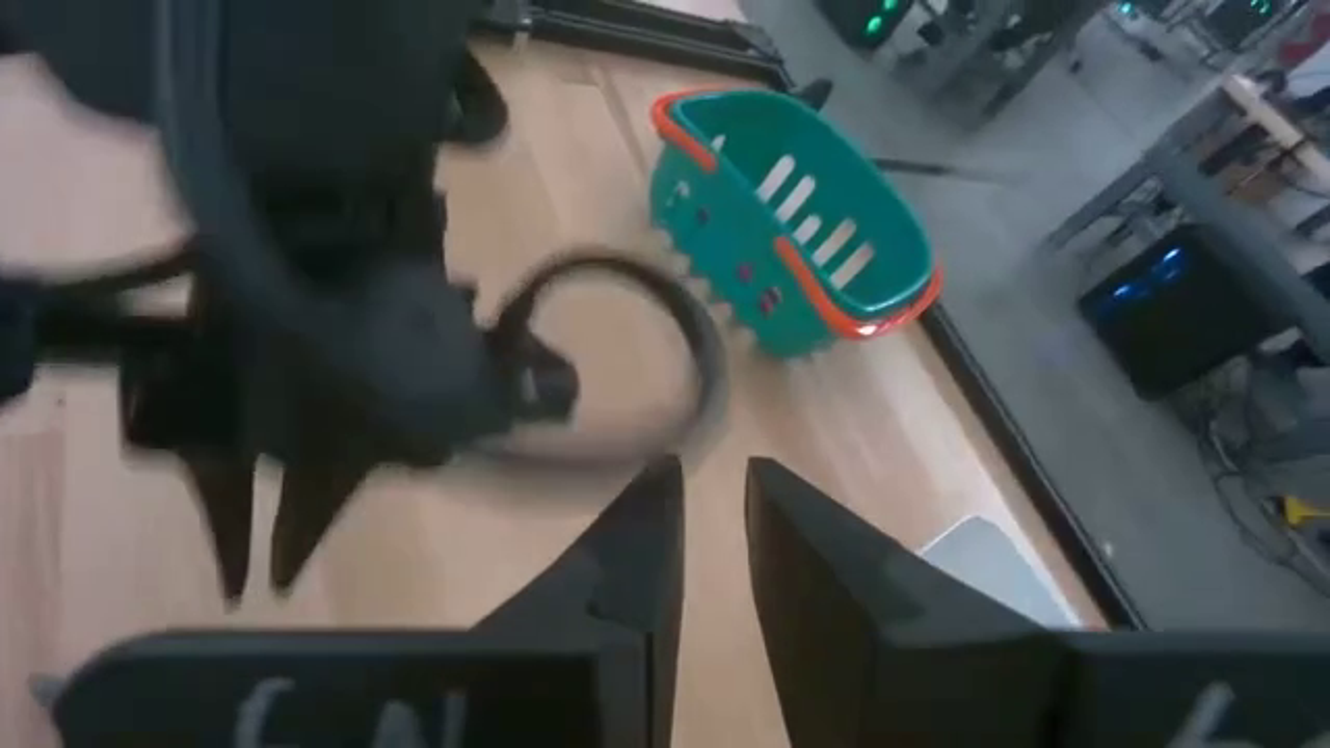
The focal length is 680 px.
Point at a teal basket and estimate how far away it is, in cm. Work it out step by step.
Location: (774, 262)
Edges: (671, 96), (886, 331)
Apparent size = sqrt((886 - 671)**2 + (331 - 96)**2) = 319 px
Actual size ~ 22.7 cm
Distance = focal length * actual size / apparent size = 680 * 22.7 / 319 = 48.4 cm
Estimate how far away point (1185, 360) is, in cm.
253.7
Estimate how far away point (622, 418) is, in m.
0.433
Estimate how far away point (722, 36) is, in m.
0.770
